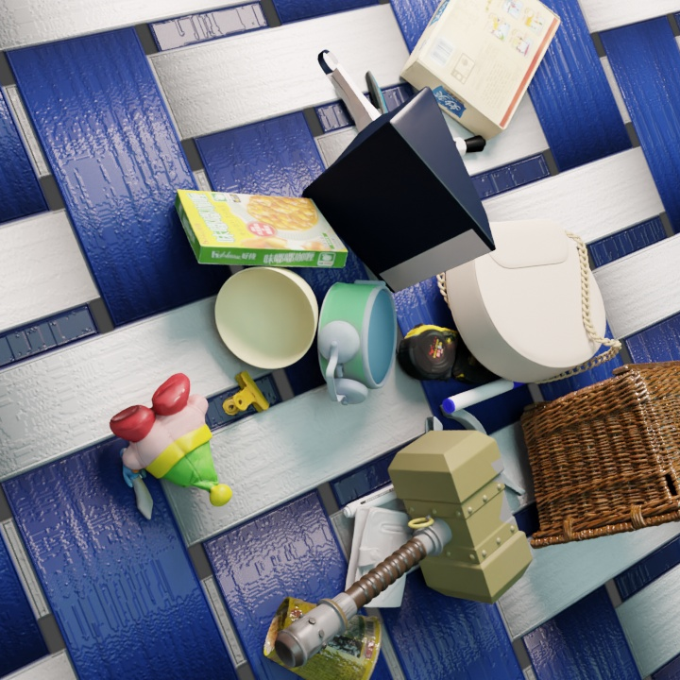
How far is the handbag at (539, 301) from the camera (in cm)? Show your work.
Edge pixels: (495, 222), (550, 381)
True span ~ 21.4 cm
Apparent span = sqrt((550 - 495)**2 + (381 - 222)**2) = 168 px
Focal length ~ 870 px
Distance = focal length * true span / apparent span = 870 * 21.4 / 168 = 110.8 cm
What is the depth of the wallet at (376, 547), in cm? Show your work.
Edge pixels: (383, 507), (372, 607)
True span ~ 11.9 cm
Apparent span = sqrt((383 - 372)**2 + (607 - 507)**2) = 101 px
Distance = focal length * true span / apparent span = 870 * 11.9 / 101 = 102.5 cm
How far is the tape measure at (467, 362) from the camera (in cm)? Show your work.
Edge pixels: (457, 339), (495, 380)
True span ~ 7.2 cm
Apparent span = sqrt((495 - 457)**2 + (380 - 339)**2) = 56 px
Distance = focal length * true span / apparent span = 870 * 7.2 / 56 = 111.9 cm
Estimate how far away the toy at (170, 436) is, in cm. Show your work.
Edge pixels: (177, 372), (214, 506)
True span ~ 14.7 cm
Apparent span = sqrt((214 - 177)**2 + (506 - 372)**2) = 139 px
Distance = focal length * true span / apparent span = 870 * 14.7 / 139 = 92.0 cm
